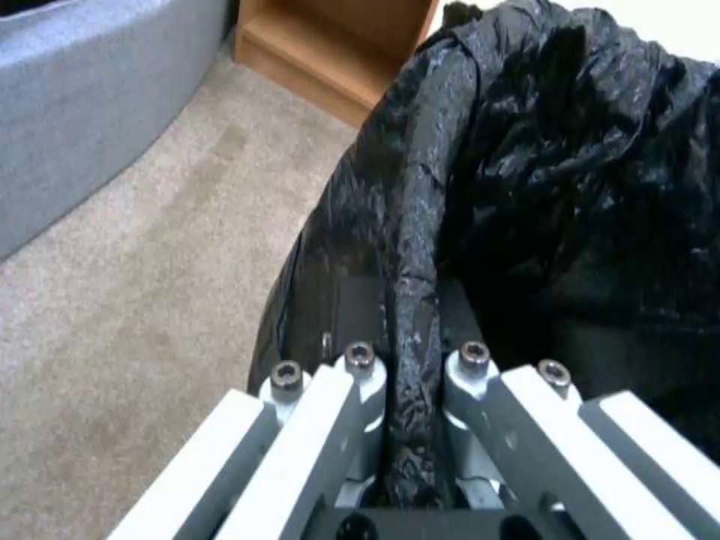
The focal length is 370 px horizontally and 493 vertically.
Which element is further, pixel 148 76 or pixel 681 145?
pixel 148 76

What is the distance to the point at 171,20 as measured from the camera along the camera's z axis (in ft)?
1.840

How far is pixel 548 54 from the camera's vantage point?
0.489 ft

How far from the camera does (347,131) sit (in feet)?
2.852

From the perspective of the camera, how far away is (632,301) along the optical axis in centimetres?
20.4

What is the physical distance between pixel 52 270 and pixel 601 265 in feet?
1.831

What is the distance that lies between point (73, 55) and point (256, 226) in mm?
276

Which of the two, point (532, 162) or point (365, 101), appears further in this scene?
point (365, 101)

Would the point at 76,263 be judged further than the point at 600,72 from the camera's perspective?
Yes

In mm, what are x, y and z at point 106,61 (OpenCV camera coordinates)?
(-320, -196, 455)

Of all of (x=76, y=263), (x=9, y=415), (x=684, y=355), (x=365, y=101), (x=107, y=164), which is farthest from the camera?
(x=365, y=101)

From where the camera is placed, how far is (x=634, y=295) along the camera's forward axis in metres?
0.203

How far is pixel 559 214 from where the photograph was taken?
0.190 meters

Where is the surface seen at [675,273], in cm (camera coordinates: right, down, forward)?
(16.3, 0.2, 19.0)

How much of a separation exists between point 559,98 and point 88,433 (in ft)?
1.487

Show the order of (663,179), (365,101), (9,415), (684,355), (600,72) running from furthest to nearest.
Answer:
(365,101) > (9,415) > (684,355) > (663,179) > (600,72)

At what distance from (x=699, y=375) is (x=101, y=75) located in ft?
2.010

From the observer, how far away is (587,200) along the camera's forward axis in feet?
0.610

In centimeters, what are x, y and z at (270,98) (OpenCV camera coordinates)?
(-20.4, -28.6, 81.9)

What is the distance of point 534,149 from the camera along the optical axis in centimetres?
17.0

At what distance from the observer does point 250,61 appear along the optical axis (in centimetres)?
84.9

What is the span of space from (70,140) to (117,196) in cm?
9.3

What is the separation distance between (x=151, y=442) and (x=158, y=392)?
0.143 ft
